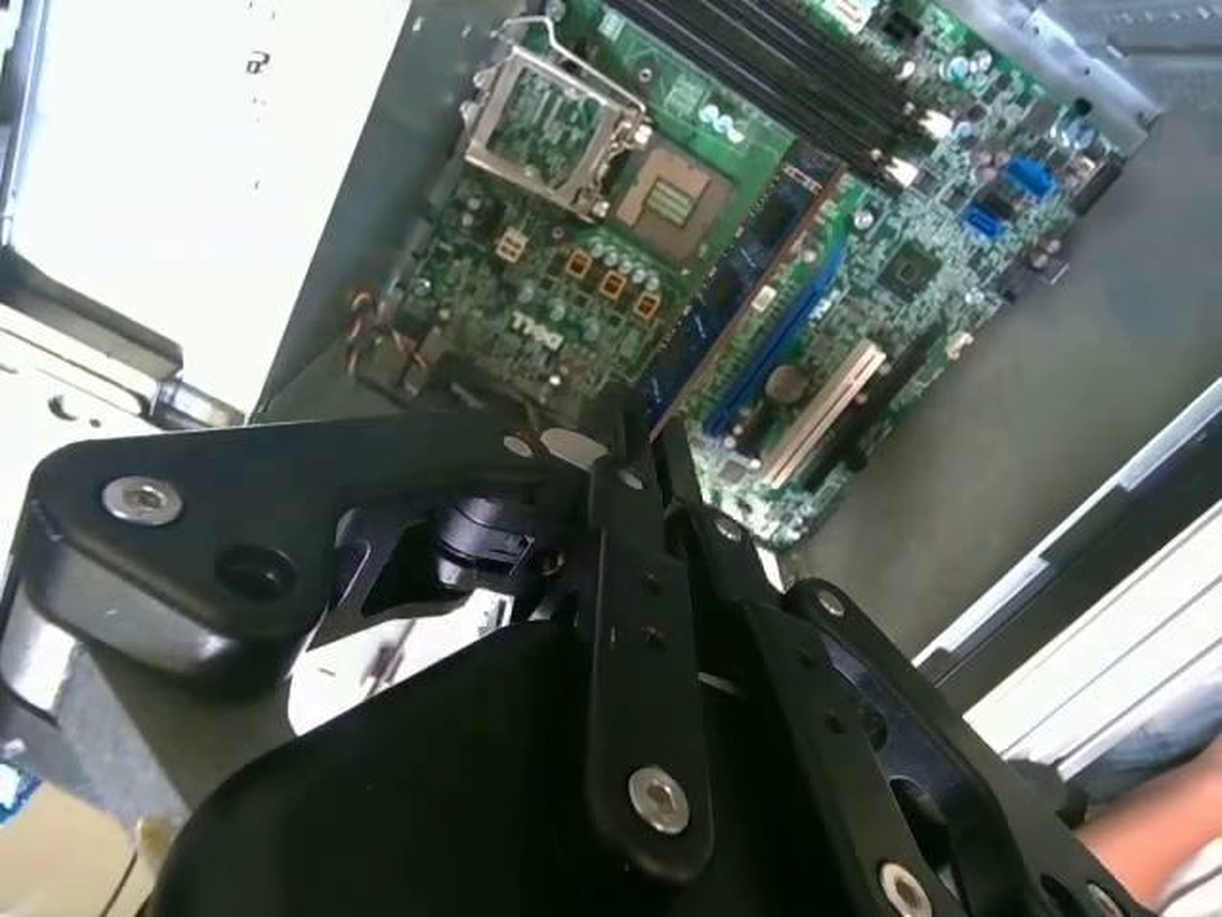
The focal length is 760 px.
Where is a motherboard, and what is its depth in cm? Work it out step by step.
Location: (804, 285)
Opposite edges: (473, 97), (956, 360)
Apparent span = √((956 − 473)² + (360 − 97)²) = 550 px
Physical span ≈ 25.1 cm
Depth = focal length × physical span / apparent span = 760 × 25.1 / 550 = 34.7 cm
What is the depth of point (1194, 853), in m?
0.714
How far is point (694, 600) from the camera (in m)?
0.109
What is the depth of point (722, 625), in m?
0.099
